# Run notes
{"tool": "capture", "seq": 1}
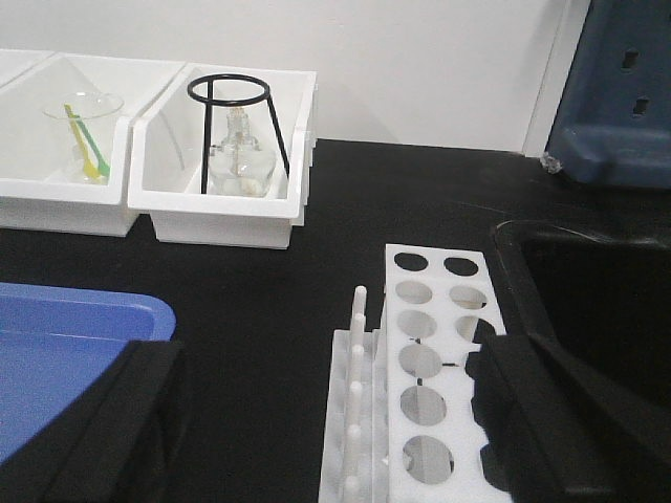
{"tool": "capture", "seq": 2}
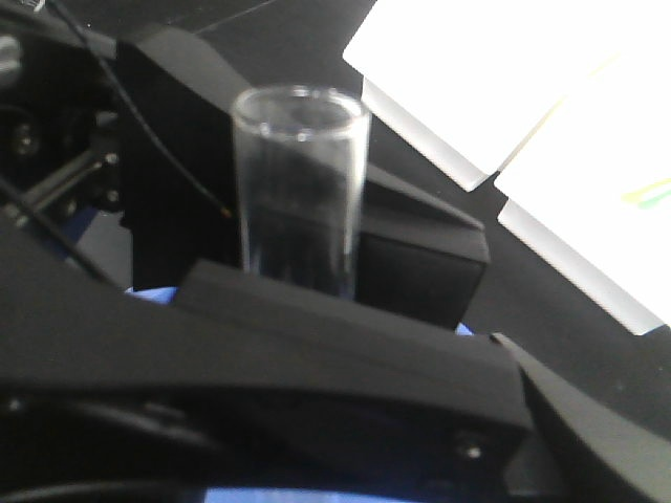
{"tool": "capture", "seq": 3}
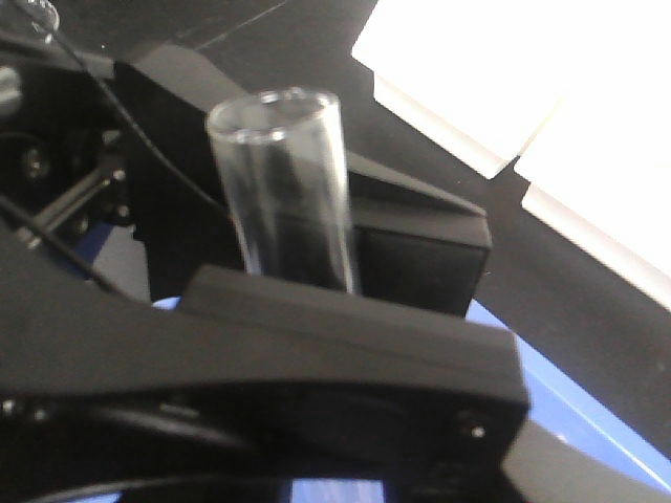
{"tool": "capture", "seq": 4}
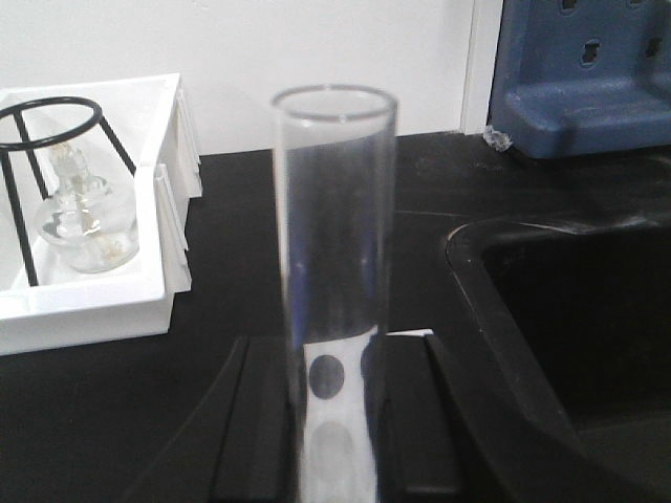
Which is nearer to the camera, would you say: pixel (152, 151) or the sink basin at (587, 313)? pixel (152, 151)
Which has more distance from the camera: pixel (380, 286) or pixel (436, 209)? pixel (436, 209)
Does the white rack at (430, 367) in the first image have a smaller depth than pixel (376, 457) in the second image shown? No.
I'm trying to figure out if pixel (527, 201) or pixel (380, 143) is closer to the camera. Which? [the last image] pixel (380, 143)
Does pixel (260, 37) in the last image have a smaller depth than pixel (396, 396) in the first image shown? No.
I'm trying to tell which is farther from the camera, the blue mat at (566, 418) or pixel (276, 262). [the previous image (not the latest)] blue mat at (566, 418)
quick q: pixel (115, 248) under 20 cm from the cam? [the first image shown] No.
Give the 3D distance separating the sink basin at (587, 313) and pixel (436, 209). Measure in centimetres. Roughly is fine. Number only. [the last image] 17
